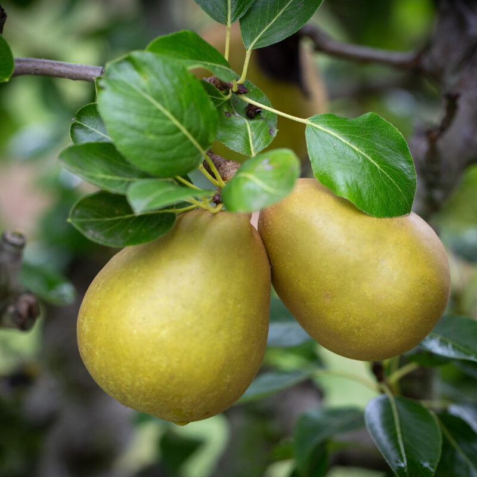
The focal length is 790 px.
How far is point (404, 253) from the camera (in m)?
0.309
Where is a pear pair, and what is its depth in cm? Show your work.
Pixel: (220, 298)
Edge pixels: (80, 346), (441, 250)
Size in pixels = sqrt((441 - 80)^2 + (346 - 250)^2) = 374 px
Physical size: about 14.4 cm
Distance = focal length * physical size / size in pixels = 790 * 14.4 / 374 = 30.4 cm
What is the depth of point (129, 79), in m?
0.272
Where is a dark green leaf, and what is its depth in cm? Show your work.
Pixel: (156, 113)
Edge pixels: (115, 61), (197, 166)
Size in pixels = sqrt((197 - 115)^2 + (166 - 61)^2) = 133 px
Physical size: about 4.6 cm
Distance = focal length * physical size / size in pixels = 790 * 4.6 / 133 = 27.3 cm
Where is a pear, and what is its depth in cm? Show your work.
Pixel: (180, 319)
Edge pixels: (121, 401), (248, 217)
Size in pixels = sqrt((248 - 121)^2 + (401 - 217)^2) = 224 px
Physical size: about 8.4 cm
Distance = focal length * physical size / size in pixels = 790 * 8.4 / 224 = 29.6 cm
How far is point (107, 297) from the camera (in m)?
0.302
